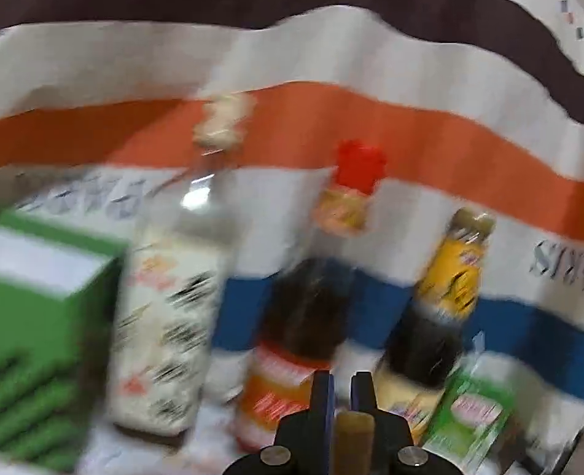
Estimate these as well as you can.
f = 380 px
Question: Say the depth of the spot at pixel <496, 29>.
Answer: Maybe 25.0 centimetres.

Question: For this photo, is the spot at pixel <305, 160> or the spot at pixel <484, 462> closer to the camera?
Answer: Should be the spot at pixel <305, 160>.

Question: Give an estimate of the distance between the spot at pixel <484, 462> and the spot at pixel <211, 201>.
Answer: I get 38.1 centimetres.

